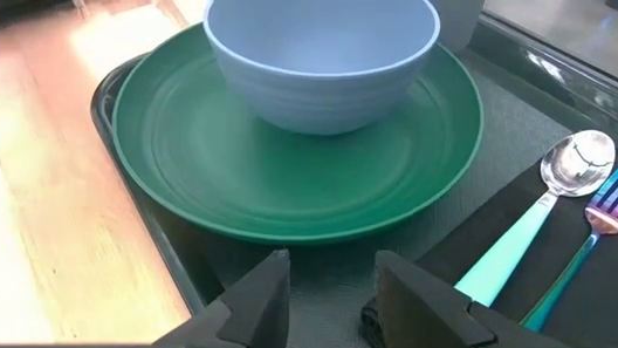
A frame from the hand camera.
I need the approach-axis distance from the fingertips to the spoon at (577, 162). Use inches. 5.6 inches
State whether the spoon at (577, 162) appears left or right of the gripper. right
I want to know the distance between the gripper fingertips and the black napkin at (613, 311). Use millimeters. 189 millimeters
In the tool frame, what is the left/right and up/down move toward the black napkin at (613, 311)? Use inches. right: 6.3 inches; down: 2.6 inches
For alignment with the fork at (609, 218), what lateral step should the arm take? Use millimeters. right: 184 millimeters
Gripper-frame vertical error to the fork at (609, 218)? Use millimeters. down: 32 millimeters
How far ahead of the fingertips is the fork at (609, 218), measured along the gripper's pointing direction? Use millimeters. 122 millimeters
